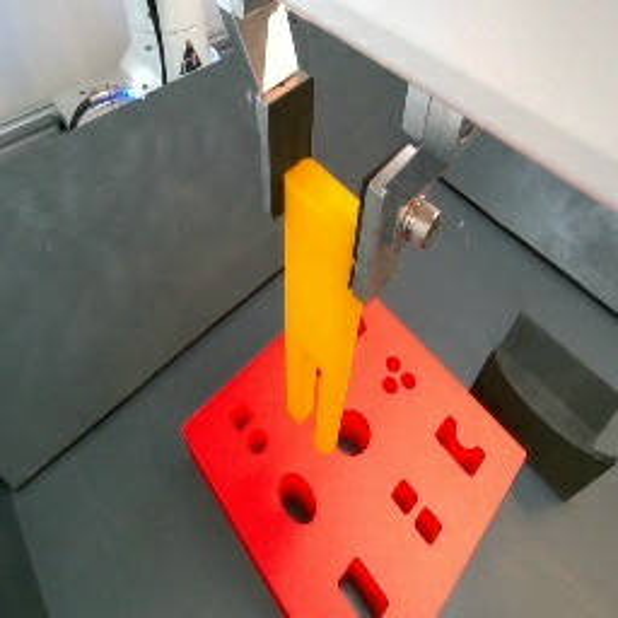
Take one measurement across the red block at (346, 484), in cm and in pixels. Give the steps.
True size ≈ 23.2 cm
Endpoints: (258, 569), (455, 380)
Size in the image = √((455 − 258)² + (569 − 380)²) = 273 px
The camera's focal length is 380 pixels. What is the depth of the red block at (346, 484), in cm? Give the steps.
Distance = focal length × true size ÷ size in the image = 380 × 23.2 ÷ 273 = 32.3 cm
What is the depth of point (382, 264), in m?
0.127
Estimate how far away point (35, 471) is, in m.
0.368
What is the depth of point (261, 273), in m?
0.489
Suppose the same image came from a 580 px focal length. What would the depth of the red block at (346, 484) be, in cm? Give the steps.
Distance = focal length × true size ÷ size in the image = 580 × 23.2 ÷ 273 = 49.3 cm
